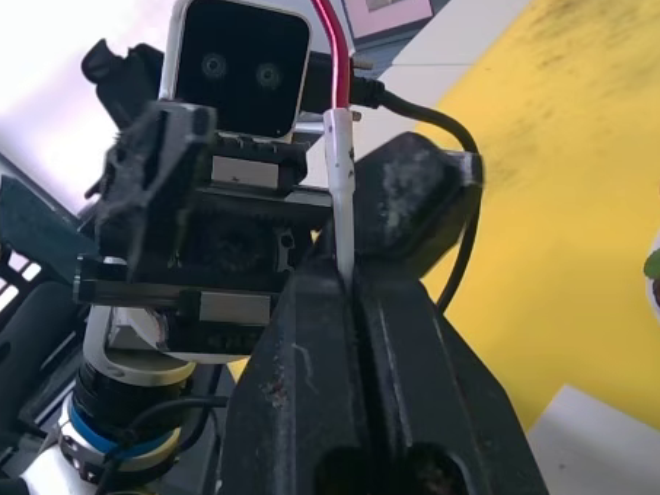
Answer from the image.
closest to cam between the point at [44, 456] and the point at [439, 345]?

The point at [439, 345]

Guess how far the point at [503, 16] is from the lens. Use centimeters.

61.5 cm

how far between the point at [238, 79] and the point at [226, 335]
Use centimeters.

8.6 cm

